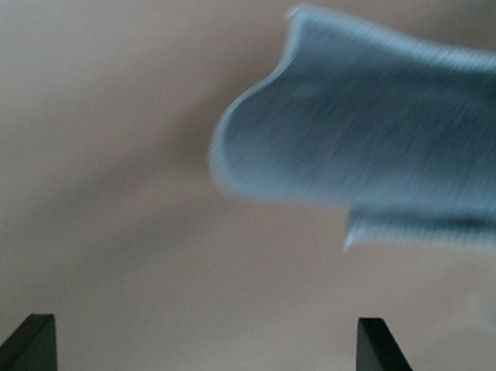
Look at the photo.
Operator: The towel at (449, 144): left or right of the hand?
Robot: right
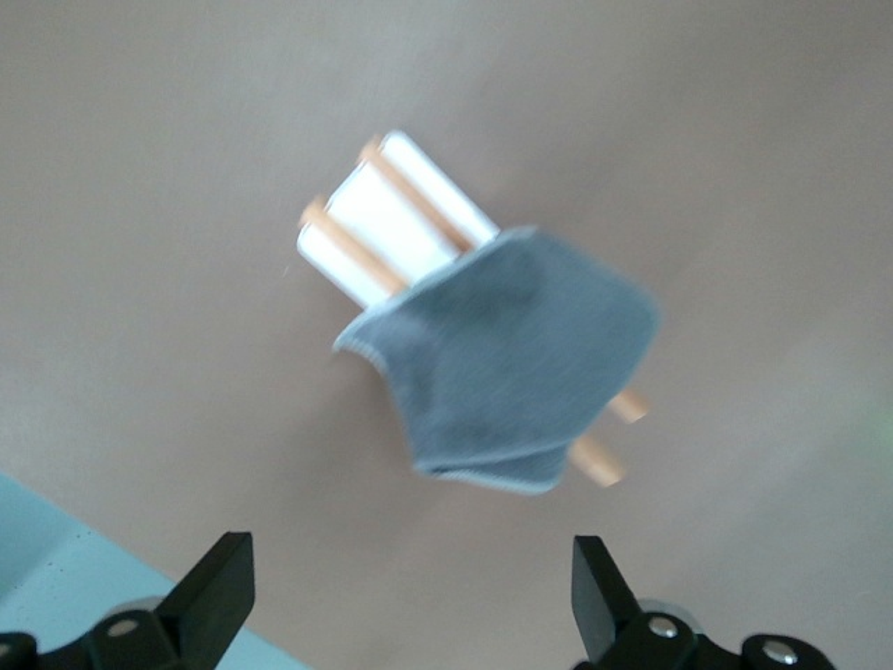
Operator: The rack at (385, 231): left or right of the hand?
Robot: left
